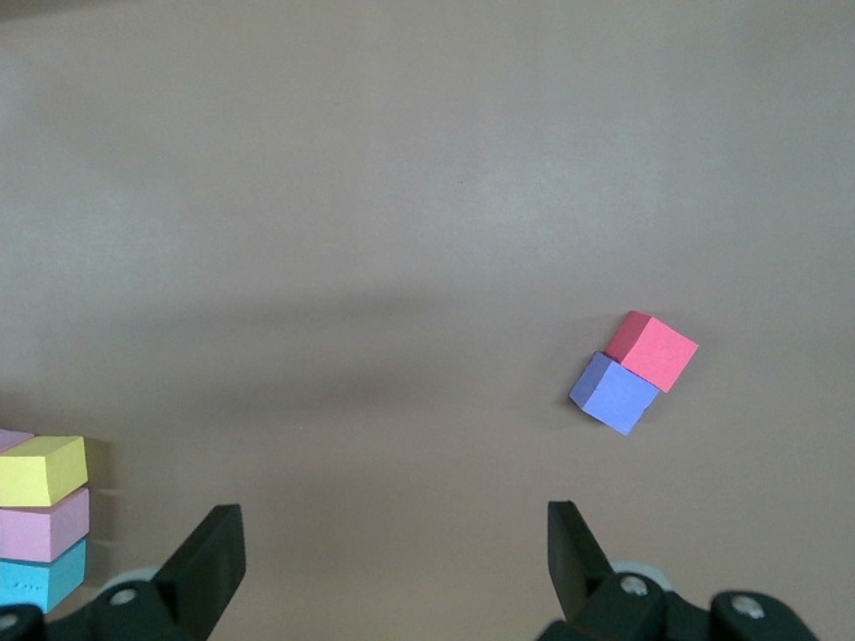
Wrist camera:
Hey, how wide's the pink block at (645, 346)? That'd be about 7.6 centimeters.
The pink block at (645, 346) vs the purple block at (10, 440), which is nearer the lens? I'd say the pink block.
